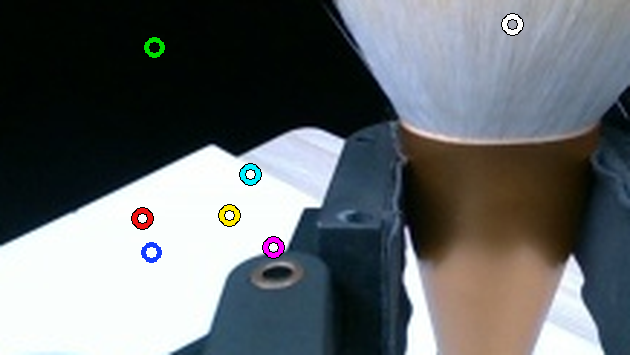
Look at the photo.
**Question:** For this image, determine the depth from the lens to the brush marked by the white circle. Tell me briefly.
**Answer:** It's 66 mm away.

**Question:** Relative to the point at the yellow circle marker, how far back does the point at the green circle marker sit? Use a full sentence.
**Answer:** The point at the green circle marker sits 345 mm further back.

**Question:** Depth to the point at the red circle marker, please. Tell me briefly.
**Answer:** Approximately 503 mm.

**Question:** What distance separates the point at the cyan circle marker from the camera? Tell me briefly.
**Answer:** It's about 529 mm away.

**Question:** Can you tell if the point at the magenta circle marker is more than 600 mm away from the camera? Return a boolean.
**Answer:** False

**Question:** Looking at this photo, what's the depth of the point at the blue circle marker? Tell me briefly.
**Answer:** The depth is 464 mm.

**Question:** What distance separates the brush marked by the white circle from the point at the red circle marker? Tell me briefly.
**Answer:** Approximately 463 mm.

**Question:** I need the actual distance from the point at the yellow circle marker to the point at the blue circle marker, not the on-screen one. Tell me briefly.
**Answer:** 58 mm or so.

